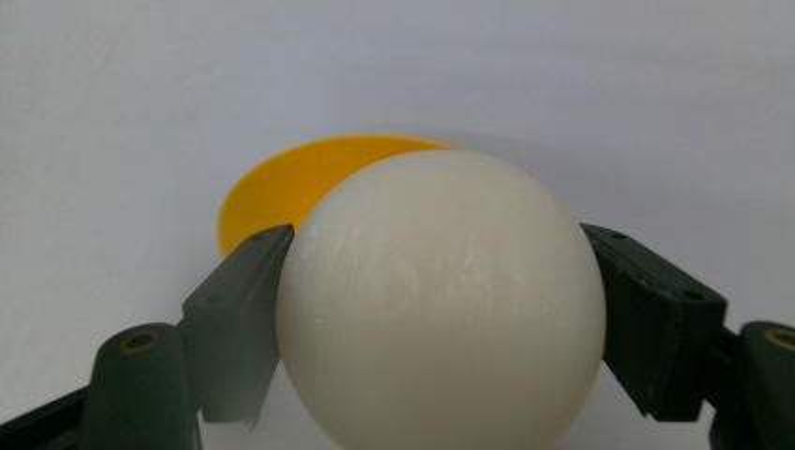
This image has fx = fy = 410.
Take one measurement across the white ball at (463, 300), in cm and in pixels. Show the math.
Real size ≈ 6.0 cm
Opposite edges: (278, 300), (602, 300)
Apparent size = 602 - 278 = 324 px
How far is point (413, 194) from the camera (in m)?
0.072
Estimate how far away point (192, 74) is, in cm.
25.4
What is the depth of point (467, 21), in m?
0.226
